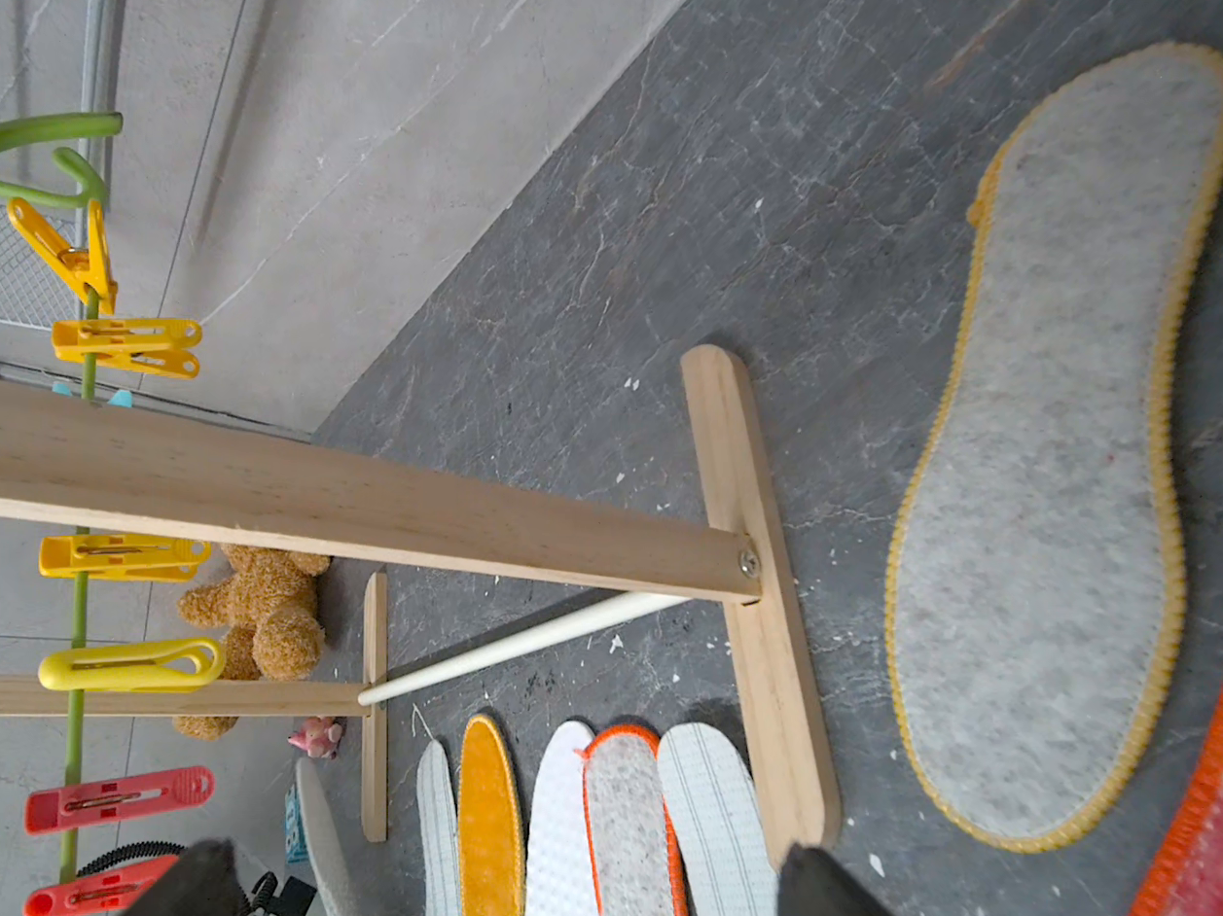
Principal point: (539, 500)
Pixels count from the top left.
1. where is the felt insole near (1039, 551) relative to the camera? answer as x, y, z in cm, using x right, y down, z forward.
(16.6, 1.5, 20.7)
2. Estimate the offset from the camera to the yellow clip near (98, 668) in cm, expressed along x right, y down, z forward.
(-13.5, 5.0, 21.3)
